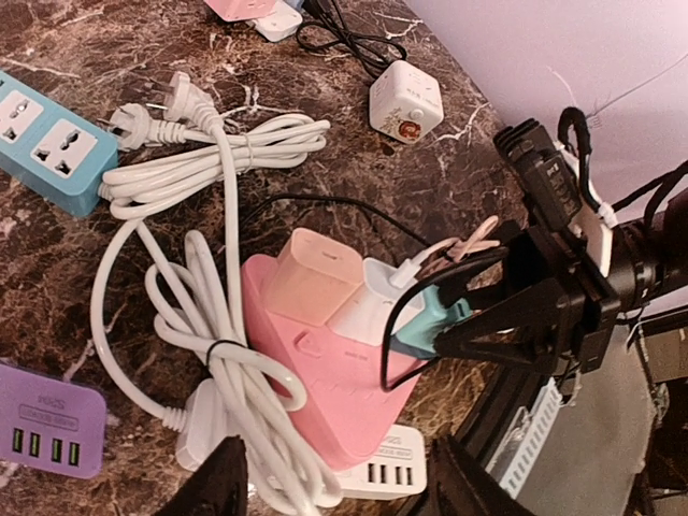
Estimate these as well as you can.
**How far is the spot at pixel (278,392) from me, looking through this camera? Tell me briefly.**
Looks like 7.2 in.

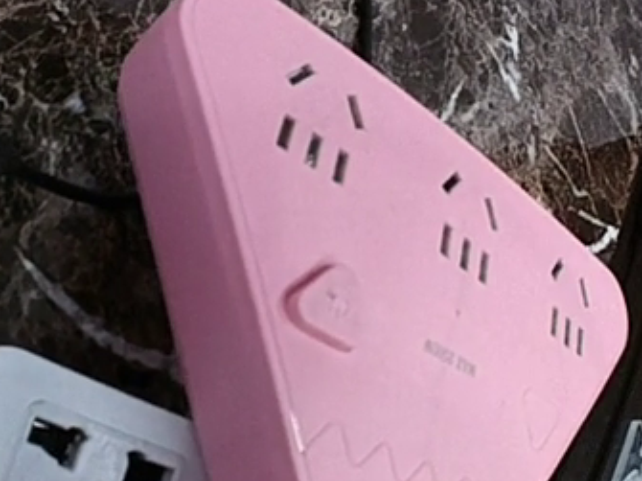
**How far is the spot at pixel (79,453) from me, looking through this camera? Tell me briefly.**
Looks like 4.2 in.

